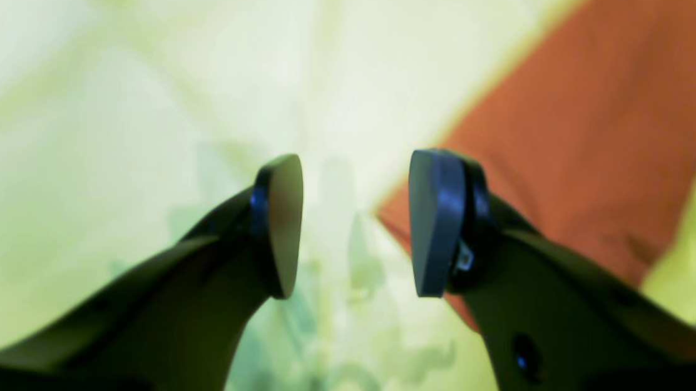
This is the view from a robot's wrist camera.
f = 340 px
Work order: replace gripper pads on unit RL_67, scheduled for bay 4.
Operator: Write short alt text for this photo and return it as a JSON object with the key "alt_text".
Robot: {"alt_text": "Blurry view of two dark gripper fingers reaching toward a reddish-brown cloth-like piece on a pale surface"}
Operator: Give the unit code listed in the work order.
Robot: The unit code is RL_67.
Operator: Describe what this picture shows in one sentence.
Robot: A blurry close-up shows two dark gripper fingers over a pale, yellowish-green surface, with a reddish-brown piece that looks like cloth on the right.
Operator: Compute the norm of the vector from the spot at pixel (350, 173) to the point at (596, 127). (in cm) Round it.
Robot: 18 cm
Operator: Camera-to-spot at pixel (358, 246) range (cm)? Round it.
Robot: 23 cm
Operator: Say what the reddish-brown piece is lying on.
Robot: A pale, yellowish-green surface
